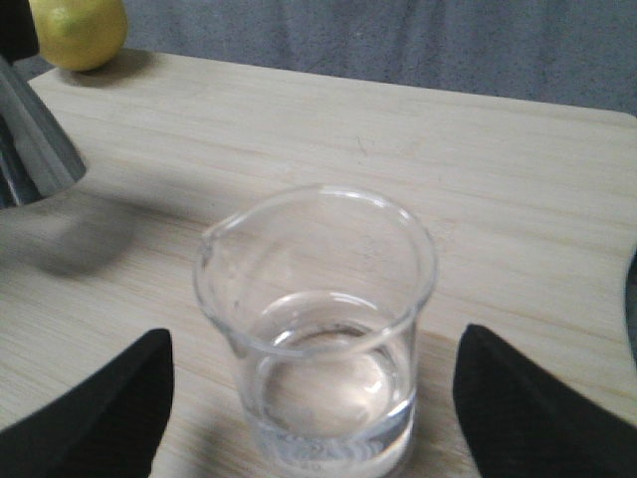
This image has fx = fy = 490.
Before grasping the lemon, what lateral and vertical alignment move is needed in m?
Left by 0.145 m, then up by 0.077 m.
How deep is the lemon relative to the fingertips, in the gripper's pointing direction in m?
0.229 m.
